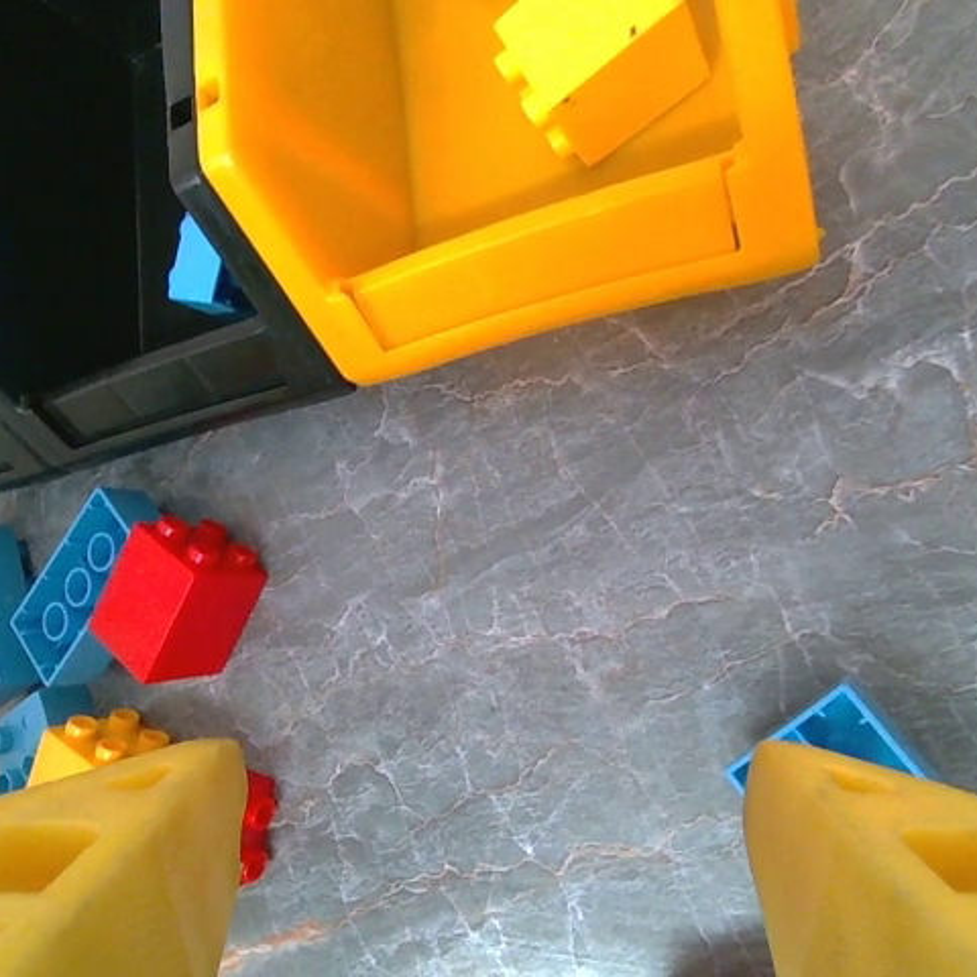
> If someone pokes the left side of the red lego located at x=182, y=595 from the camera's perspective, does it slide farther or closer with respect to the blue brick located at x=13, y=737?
Farther
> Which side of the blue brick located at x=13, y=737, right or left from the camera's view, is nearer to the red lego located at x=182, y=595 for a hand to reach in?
Right
